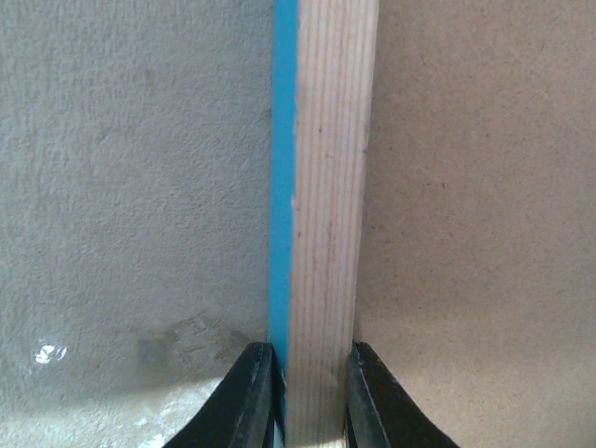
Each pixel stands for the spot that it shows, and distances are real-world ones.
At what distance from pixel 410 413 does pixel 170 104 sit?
71mm

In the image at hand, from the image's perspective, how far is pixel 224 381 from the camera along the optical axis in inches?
2.85

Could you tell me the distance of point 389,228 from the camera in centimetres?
8.9

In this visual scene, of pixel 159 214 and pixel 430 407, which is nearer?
pixel 159 214

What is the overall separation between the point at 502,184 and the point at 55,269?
0.102 metres

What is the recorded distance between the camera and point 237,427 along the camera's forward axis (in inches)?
2.35

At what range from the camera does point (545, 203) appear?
100mm

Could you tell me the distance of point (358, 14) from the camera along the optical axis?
0.068 metres

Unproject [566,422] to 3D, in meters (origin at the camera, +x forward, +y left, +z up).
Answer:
(0.126, -0.088, -0.065)

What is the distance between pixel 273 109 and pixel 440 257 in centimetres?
5.2

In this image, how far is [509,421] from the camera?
0.118 metres

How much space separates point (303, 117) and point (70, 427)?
0.088 m

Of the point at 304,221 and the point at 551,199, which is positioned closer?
the point at 304,221

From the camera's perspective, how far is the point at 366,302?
0.303ft

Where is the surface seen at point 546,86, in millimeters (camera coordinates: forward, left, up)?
(90, -58, 32)

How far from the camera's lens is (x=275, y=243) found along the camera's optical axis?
85mm

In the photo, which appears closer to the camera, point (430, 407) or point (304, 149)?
point (304, 149)

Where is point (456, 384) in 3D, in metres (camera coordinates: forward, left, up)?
(0.108, -0.044, -0.045)

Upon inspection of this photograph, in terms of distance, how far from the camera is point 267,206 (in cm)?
9.0

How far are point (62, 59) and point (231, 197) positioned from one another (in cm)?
4.1

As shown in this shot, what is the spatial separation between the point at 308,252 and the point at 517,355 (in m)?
0.079
